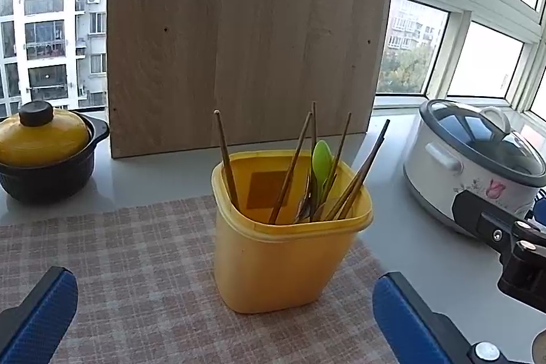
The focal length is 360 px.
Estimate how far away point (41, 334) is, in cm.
8.6
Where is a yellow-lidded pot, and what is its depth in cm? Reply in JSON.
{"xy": [43, 134], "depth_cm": 43.7}
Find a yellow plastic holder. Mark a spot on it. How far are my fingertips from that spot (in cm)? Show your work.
Where the fingertips would meet: at (220, 264), depth ≈ 13.1 cm
Yellow plastic holder: at (267, 267), depth ≈ 31.0 cm
Ahead = object depth - fingertip depth = 31.0 - 13.1 = 17.9 cm
Right of the fingertips ≈ 4.0 cm
Down from the fingertips ≈ 5.1 cm
Distance = √(ahead² + right² + down²) = √(17.9² + 4.0² + 5.1²) = 19.0 cm
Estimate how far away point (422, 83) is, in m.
0.987
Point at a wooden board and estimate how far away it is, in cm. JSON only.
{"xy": [247, 14], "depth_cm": 54.9}
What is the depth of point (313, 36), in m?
0.613
